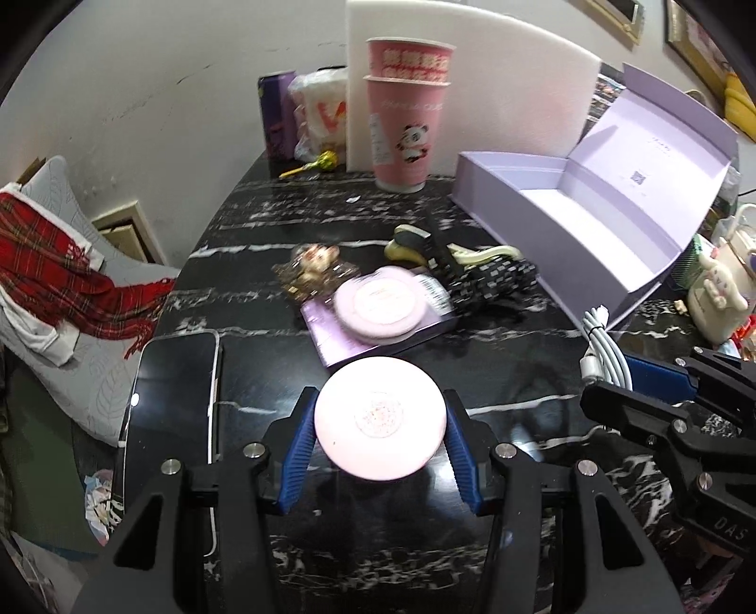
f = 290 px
What horizontal direction, left or right, takes the pink compact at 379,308 to the phone in this picture?
Answer: left
Camera-relative depth: does the round pink disc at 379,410 move closer or farther to get to the pink compact?
Answer: farther
The pink compact is the goal: which vertical direction on screen gets the round pink disc there?
Answer: up
To move the lilac box at 605,218 onto the spot where the phone at 174,393 is, which way and how far in camera left/right, up/down and forward/back? Give it in cm.
Answer: left by 44.8cm, down by 18.9cm, back by 15.1cm
With the phone as the goal, is the required motion of the round pink disc to the left or to the right in the image?
Answer: left
